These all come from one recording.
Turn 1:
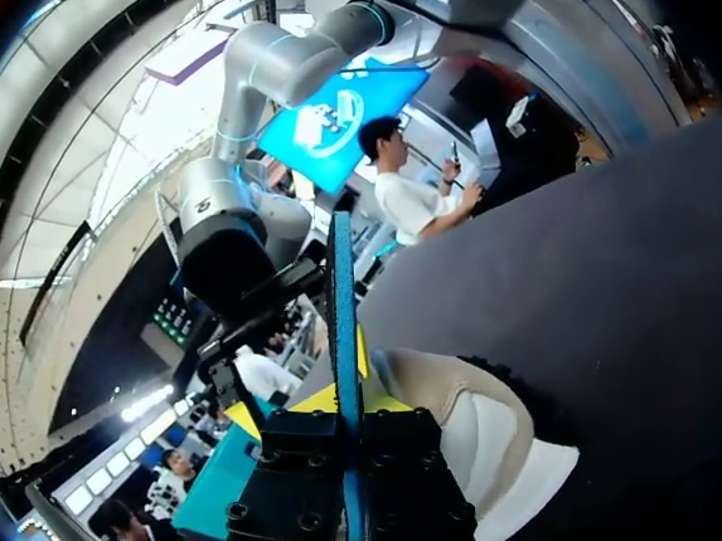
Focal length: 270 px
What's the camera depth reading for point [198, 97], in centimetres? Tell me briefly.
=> 337.3 centimetres or so.
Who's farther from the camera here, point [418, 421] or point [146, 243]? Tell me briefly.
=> Point [146, 243].
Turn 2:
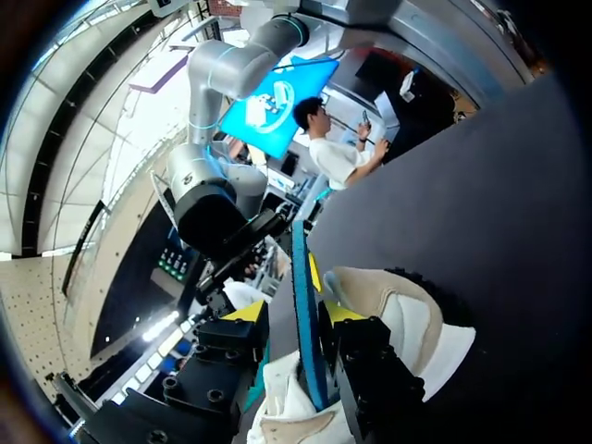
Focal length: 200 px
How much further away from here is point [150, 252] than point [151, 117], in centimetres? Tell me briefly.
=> Looks like 148.8 centimetres.
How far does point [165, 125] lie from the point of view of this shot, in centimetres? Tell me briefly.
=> Depth: 375.4 centimetres.
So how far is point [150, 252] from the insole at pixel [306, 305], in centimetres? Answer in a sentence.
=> It comes to 632.2 centimetres.
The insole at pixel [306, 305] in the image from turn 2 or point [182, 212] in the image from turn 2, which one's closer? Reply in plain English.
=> Should be the insole at pixel [306, 305] in the image from turn 2.
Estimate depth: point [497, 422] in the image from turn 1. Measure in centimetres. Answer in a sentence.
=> That's 8.6 centimetres.
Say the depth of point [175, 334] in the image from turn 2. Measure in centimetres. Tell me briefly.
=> Somewhere near 427.1 centimetres.
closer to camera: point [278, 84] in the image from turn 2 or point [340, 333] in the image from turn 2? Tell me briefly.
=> Point [340, 333] in the image from turn 2.
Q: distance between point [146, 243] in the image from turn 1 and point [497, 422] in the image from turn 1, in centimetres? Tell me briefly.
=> Roughly 593.3 centimetres in a straight line.
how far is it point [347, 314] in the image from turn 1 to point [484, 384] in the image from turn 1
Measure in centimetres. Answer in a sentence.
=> The distance is about 6.6 centimetres.
